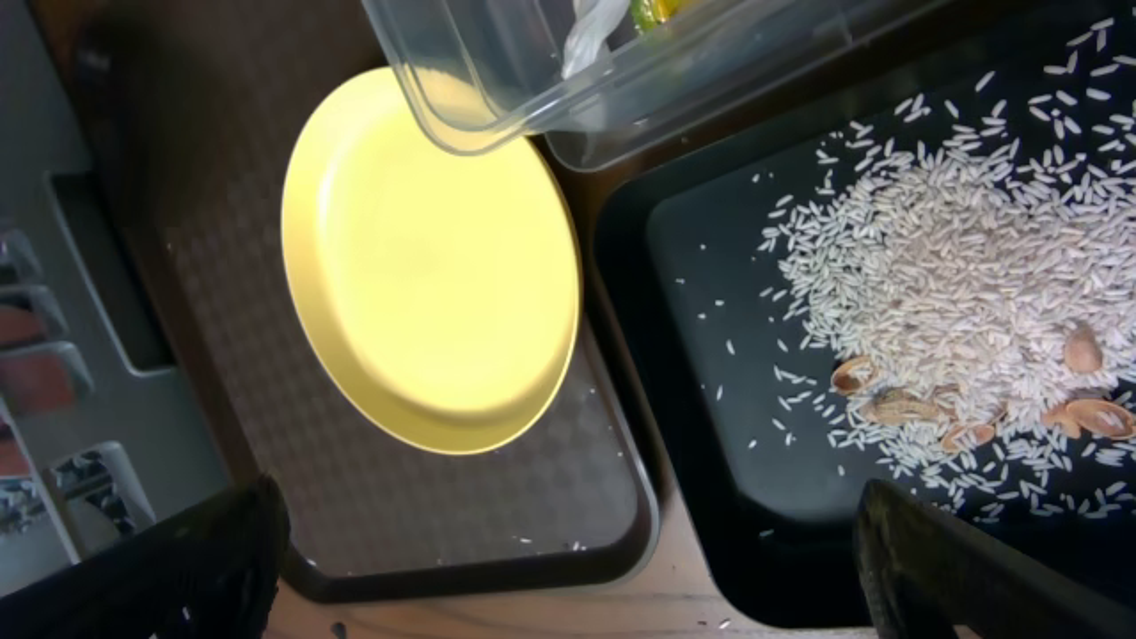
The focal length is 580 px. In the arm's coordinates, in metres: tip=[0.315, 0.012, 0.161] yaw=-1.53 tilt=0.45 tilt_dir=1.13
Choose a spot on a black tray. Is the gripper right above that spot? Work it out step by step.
Black tray: at (684, 220)
Spot straight below the gripper: (721, 320)
Offset right in the picture ≈ -0.017 m
Offset up in the picture ≈ 0.042 m
Picture right, in the arm's axes = (cos(yaw), sin(yaw)) = (cos(-1.53), sin(-1.53)) = (0.041, -0.999)
Picture up, in the arm's axes = (-sin(yaw), cos(yaw)) = (0.999, 0.041)
Move = offset right · picture right + offset up · picture up = -0.017 · (0.041, -0.999) + 0.042 · (0.999, 0.041) = (0.041, 0.019) m
Goal = tip + move = (0.315, 0.012) + (0.041, 0.019) = (0.356, 0.031) m
Length of the move = √(0.041² + 0.019²) = 0.045 m
Lined up (within 0.02 m)? 0.045 ≥ 0.02, so no
